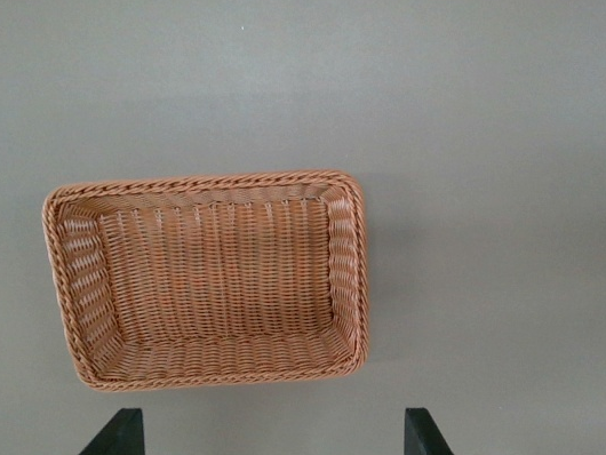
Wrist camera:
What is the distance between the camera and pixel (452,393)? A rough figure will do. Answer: 23 inches.
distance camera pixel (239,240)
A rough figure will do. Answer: 21 inches.
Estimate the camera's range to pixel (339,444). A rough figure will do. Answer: 24 inches.
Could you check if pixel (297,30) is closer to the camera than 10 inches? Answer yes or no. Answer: No.
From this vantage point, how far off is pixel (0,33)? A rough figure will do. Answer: 19 inches.
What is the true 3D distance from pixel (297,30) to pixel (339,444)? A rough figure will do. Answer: 21 inches.
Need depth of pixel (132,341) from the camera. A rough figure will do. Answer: 22 inches.
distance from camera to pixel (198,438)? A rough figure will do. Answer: 23 inches.
